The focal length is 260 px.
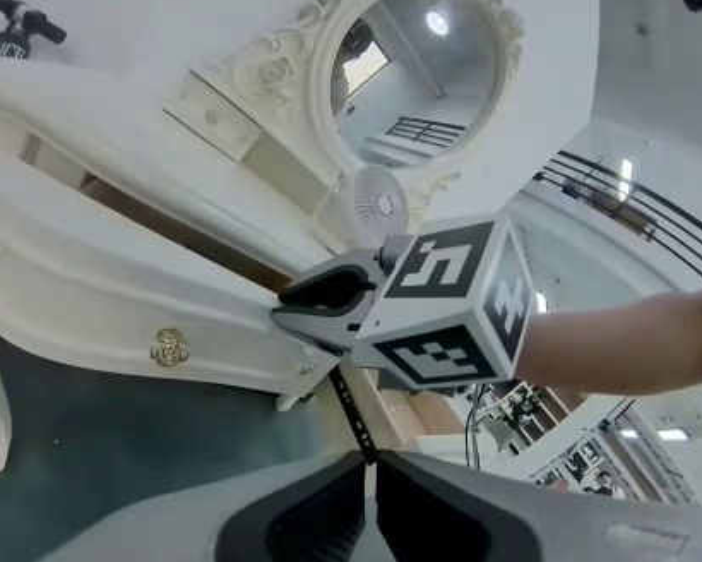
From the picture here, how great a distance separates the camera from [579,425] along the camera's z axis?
1400mm

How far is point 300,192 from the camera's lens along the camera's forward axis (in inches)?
22.24

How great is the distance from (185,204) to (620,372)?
14.86 inches

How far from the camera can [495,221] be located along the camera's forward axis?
0.119 metres

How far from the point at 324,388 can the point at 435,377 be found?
0.807 ft

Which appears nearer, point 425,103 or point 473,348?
point 473,348

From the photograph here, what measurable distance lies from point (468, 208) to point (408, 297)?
0.910 m

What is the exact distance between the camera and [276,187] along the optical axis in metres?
0.546

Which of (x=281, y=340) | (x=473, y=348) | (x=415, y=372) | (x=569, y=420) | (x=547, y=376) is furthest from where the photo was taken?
(x=569, y=420)

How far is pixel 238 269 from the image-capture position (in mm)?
291

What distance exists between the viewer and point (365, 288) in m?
0.204

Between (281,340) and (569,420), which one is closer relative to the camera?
(281,340)

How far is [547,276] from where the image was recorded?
3.252 m

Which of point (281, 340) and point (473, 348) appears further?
point (281, 340)

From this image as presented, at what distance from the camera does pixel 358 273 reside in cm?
20.9

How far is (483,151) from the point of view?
30.02 inches

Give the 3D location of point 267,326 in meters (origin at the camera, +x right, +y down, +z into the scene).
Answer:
(-0.076, 0.040, 0.231)

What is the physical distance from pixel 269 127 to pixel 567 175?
13.091 feet

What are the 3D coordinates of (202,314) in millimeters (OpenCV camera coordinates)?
(-120, 24, 197)

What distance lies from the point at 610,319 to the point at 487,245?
14.4 centimetres

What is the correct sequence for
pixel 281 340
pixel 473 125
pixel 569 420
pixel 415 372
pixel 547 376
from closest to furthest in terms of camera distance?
pixel 415 372 → pixel 547 376 → pixel 281 340 → pixel 473 125 → pixel 569 420

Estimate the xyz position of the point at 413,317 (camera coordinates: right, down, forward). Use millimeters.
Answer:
(28, 16, 112)

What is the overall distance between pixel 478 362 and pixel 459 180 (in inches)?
32.94
